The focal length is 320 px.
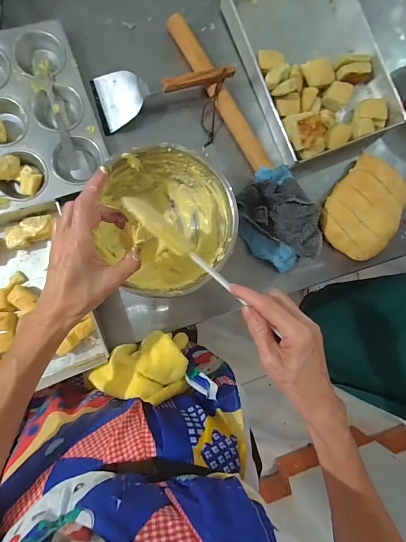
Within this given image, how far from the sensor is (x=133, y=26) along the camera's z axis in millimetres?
516

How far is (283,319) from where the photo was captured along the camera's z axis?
29.7 cm

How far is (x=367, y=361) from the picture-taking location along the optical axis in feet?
1.973

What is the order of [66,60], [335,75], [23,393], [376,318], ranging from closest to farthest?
[23,393] → [66,60] → [335,75] → [376,318]

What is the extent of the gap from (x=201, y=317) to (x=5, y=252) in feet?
1.017

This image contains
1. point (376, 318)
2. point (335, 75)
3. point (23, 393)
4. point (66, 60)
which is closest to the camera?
point (23, 393)

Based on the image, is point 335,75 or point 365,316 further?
point 365,316

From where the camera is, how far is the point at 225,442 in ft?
1.148

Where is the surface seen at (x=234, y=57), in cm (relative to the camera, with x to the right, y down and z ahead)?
(5.3, -35.9, 53.1)

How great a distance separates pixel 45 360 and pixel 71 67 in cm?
42.7

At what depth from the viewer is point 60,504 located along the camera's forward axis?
0.244m

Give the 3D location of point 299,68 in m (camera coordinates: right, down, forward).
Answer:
(0.161, -0.337, 0.528)

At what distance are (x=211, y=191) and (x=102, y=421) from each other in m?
0.317

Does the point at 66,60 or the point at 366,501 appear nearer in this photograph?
the point at 366,501

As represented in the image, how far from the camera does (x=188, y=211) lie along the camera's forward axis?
0.502 m

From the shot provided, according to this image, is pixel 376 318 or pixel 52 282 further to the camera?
pixel 376 318

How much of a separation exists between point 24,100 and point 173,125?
0.220 m

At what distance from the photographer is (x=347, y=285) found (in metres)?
0.794

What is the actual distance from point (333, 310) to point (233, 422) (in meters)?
0.448

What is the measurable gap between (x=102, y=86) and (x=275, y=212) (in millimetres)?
328

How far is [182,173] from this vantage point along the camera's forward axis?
463 mm

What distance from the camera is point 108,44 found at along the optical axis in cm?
51.1

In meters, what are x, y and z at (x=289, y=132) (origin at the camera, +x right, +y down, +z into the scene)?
(0.136, -0.218, 0.499)
